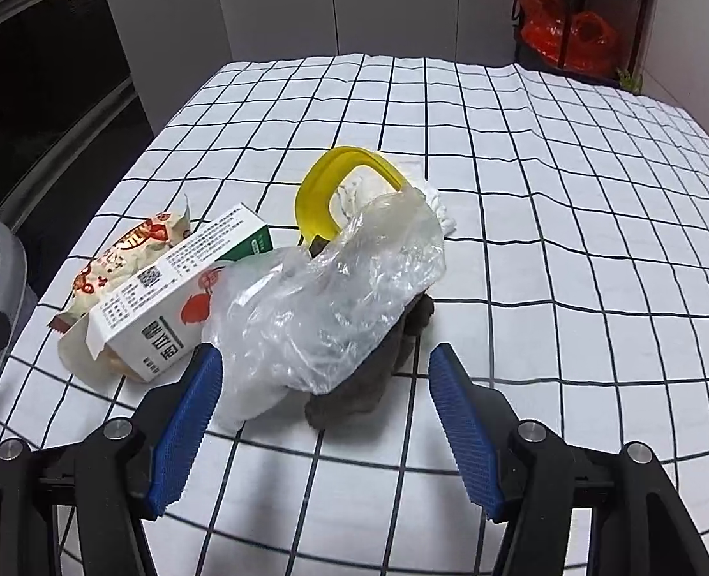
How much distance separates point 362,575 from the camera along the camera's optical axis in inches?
5.29

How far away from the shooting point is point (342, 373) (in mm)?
129

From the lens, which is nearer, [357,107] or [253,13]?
[357,107]

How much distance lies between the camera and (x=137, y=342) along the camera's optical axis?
16.5 centimetres

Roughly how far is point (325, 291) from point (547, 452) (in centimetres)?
9.8

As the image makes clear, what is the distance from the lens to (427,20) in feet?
3.009

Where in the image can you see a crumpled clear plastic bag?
[323, 299]

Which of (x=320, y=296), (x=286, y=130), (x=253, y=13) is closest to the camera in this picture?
(x=320, y=296)

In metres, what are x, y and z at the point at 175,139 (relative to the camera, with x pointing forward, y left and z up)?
(0.346, 0.180, 0.149)

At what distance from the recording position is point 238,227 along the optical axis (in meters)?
0.189

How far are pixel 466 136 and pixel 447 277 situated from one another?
0.162 m

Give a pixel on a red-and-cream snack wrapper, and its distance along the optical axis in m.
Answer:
(126,261), 0.204 m

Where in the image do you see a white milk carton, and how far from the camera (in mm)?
(177, 293), 169 mm

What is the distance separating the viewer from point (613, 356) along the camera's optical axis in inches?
7.38

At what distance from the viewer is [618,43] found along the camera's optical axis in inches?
22.72

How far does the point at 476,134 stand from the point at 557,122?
0.106 m

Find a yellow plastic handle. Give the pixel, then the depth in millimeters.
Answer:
(317, 191), 218 millimeters

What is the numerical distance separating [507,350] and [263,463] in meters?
0.134

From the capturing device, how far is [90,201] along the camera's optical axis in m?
0.606

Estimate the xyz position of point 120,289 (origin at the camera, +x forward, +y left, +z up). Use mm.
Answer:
(167, 114, -2)

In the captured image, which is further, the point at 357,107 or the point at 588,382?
the point at 357,107
